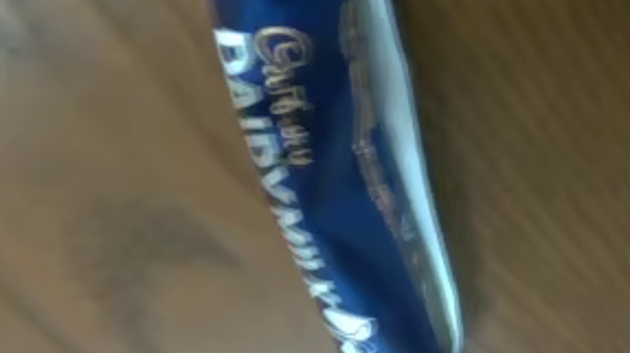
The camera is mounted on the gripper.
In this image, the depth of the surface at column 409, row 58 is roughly 7 inches.
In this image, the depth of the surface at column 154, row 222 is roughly 7 inches.
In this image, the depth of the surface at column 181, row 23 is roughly 6 inches.
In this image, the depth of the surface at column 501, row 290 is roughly 8 inches.
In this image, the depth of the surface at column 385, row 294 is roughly 7 inches.
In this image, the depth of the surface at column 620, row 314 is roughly 9 inches.
